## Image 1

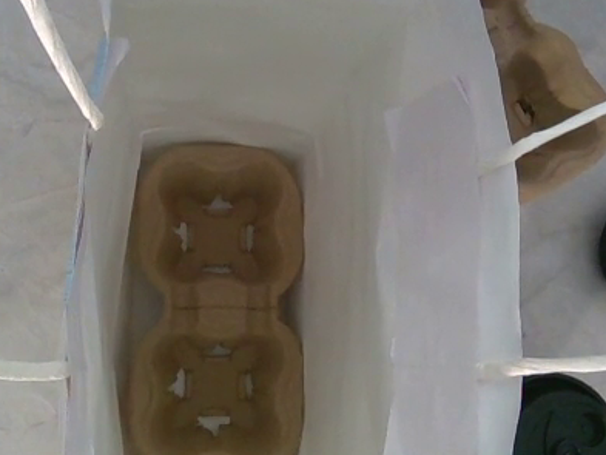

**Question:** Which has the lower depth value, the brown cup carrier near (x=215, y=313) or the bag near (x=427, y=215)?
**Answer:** bag

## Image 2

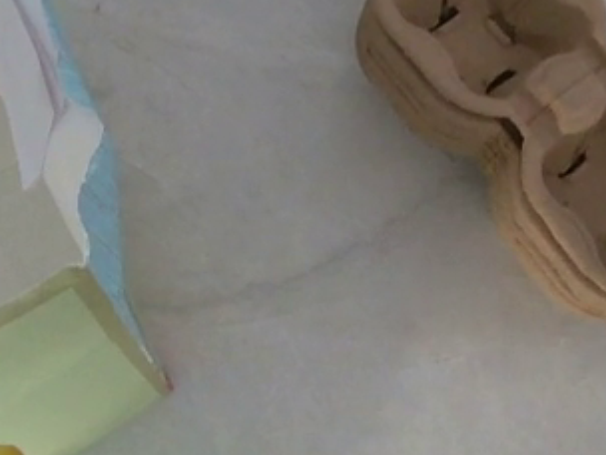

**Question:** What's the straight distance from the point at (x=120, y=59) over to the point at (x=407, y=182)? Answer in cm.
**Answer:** 17.0

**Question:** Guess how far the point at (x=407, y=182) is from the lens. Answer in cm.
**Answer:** 43.6

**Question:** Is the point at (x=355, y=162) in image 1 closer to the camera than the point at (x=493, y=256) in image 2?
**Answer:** Yes.

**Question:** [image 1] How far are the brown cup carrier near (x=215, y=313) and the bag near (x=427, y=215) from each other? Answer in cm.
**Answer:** 19.3

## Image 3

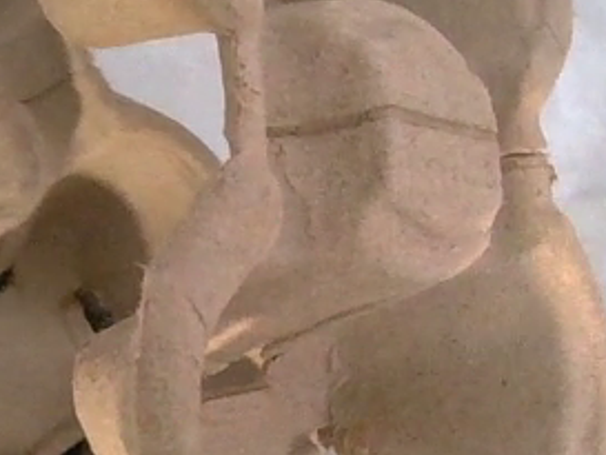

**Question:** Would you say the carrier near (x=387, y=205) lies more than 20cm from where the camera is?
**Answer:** No.

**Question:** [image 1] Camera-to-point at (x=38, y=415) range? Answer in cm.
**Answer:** 38.4

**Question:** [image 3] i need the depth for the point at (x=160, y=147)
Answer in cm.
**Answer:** 19.0

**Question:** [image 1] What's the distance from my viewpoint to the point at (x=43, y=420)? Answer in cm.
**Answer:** 38.4

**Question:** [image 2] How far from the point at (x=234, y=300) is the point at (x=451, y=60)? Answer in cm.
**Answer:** 16.3

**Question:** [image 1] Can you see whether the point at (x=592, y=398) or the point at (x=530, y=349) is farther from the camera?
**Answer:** point at (x=530, y=349)

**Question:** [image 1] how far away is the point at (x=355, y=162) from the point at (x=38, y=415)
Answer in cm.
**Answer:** 27.0

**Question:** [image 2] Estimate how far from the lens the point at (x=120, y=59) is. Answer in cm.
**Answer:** 43.8

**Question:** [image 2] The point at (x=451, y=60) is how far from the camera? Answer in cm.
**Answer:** 35.9

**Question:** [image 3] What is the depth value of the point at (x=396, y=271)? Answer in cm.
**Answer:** 11.1

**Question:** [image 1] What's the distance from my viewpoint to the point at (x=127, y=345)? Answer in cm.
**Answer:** 37.5

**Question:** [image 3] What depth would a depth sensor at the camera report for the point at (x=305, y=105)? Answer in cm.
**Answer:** 10.7

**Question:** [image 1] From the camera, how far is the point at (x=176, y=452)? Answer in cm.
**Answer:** 36.4

